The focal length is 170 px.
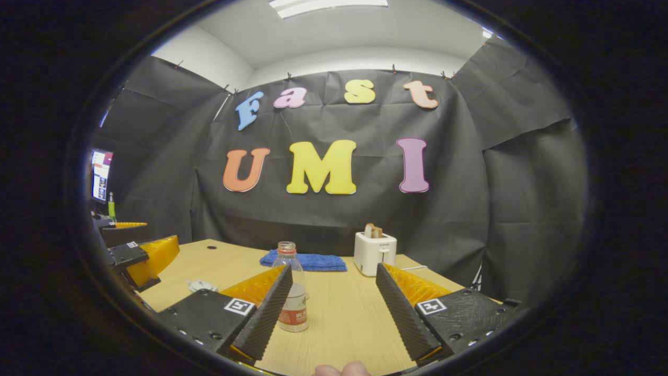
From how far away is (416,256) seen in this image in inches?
29.60

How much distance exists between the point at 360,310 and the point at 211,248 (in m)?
0.809

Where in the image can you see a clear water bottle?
(291,293)

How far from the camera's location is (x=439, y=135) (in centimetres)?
83.1

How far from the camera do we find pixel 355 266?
0.666m

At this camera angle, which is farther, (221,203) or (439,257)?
(221,203)

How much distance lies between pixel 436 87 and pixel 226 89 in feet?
6.211

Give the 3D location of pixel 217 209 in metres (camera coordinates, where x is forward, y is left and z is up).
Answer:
(0.937, 0.763, -0.141)

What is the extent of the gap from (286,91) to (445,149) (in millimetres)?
1211

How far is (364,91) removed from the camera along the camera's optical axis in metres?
1.014

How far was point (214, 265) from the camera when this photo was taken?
48.8 cm

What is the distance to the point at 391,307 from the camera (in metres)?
0.087

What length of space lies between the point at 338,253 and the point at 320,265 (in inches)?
8.37

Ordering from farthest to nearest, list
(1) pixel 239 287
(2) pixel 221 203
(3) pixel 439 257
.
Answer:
(2) pixel 221 203, (3) pixel 439 257, (1) pixel 239 287

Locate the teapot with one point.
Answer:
(201,286)

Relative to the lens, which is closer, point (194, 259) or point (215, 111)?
point (194, 259)

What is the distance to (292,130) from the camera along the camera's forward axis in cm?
101.3

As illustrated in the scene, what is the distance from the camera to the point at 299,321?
21.6 centimetres

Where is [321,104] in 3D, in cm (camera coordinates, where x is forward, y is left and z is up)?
(104.0, 8.1, 64.3)
